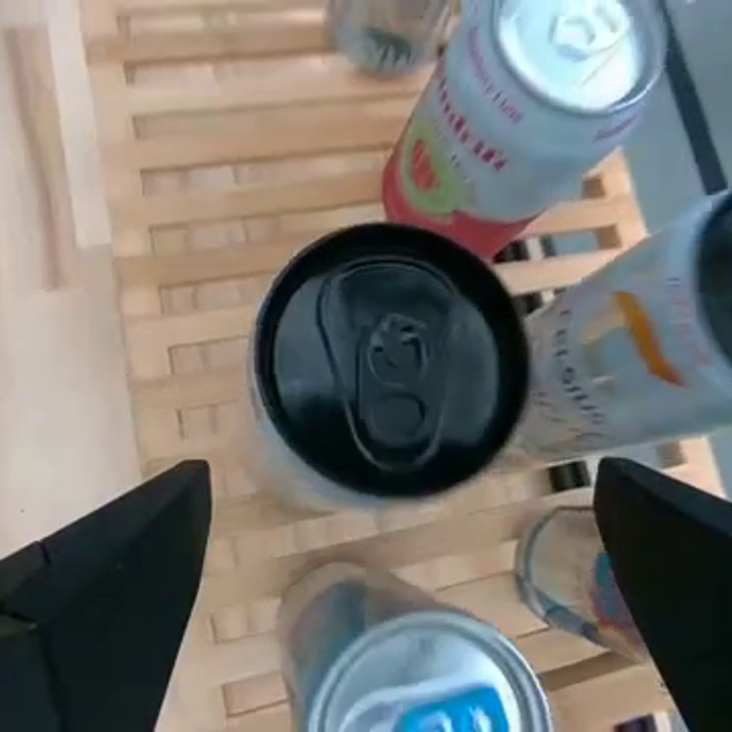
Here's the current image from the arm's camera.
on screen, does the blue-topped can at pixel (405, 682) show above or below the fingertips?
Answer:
The blue-topped can at pixel (405, 682) appears below the fingertips in the photo.
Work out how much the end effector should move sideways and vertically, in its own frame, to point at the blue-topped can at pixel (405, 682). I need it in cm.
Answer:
Move the gripper 0.1 cm right and 5.2 cm down.
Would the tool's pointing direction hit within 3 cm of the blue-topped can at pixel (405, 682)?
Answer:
No
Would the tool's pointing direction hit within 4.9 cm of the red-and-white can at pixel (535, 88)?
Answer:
No
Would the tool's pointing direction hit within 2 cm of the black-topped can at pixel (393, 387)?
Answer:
Yes
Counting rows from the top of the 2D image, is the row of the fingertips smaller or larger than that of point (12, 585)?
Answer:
The row number is smaller for the fingertips.
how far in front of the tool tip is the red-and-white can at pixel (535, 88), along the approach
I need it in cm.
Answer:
10.8 cm from the fingertips.
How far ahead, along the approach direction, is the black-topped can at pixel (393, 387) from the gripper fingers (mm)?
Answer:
19 mm from the fingertips.
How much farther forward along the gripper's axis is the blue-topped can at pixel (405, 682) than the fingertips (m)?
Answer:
That'd be 0.008 m.
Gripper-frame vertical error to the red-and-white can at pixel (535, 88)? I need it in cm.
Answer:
Move 6.6 cm up.
